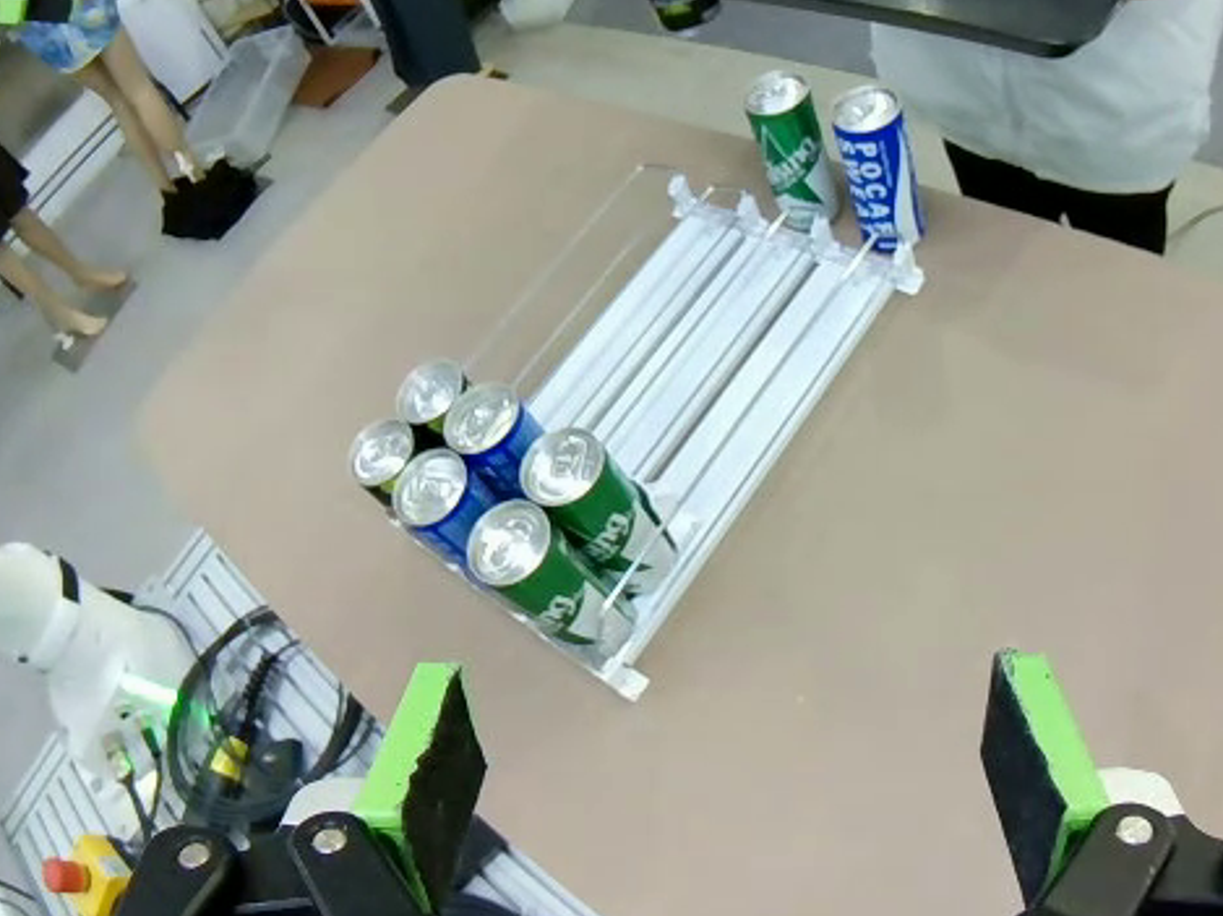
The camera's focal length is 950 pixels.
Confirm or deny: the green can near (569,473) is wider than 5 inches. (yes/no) no
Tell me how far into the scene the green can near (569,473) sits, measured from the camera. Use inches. 20.5 inches
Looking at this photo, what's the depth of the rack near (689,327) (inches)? 29.3 inches
